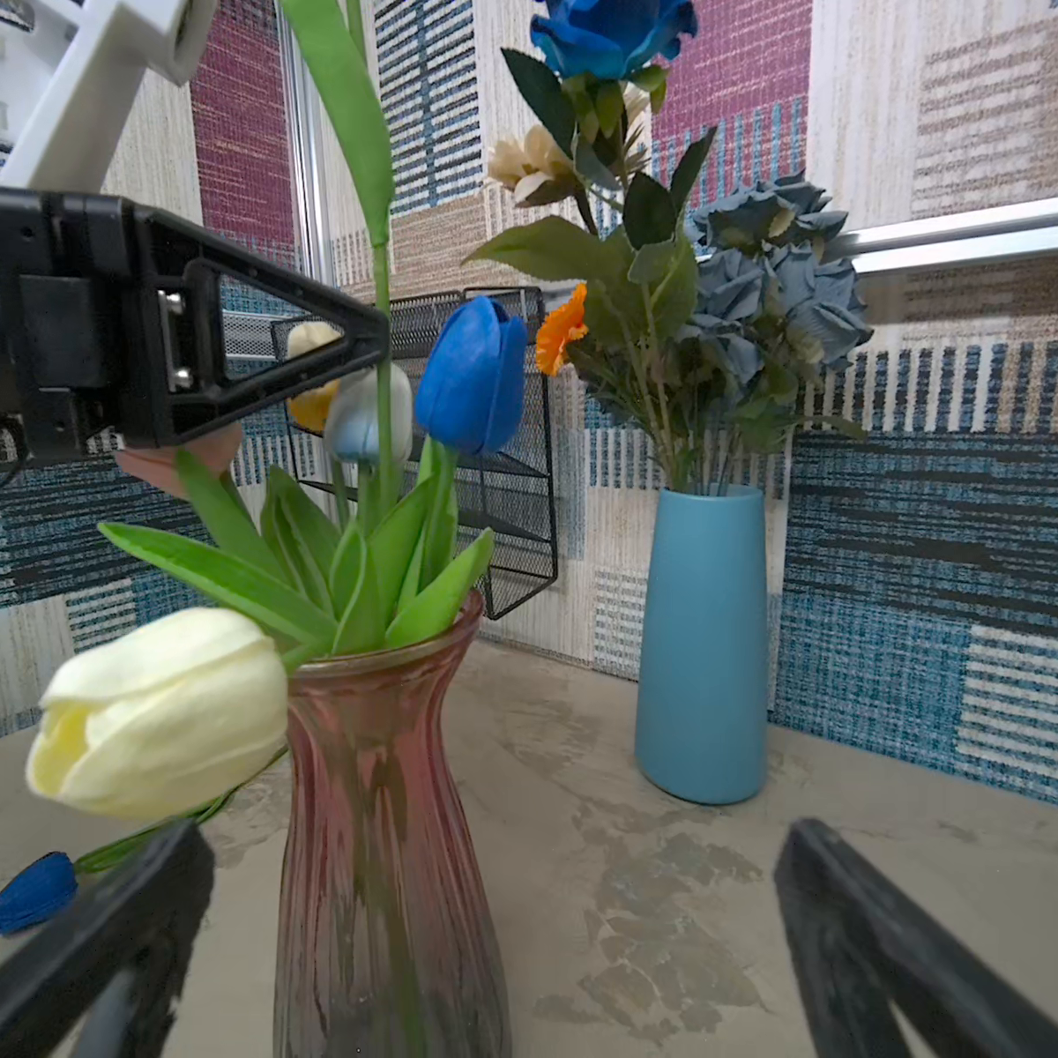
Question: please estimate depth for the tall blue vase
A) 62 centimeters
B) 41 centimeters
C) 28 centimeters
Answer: B

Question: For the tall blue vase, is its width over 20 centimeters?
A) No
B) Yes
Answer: A

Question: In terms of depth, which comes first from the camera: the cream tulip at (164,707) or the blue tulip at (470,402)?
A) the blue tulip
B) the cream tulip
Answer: B

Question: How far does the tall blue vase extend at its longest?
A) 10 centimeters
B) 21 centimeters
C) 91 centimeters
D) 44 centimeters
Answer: B

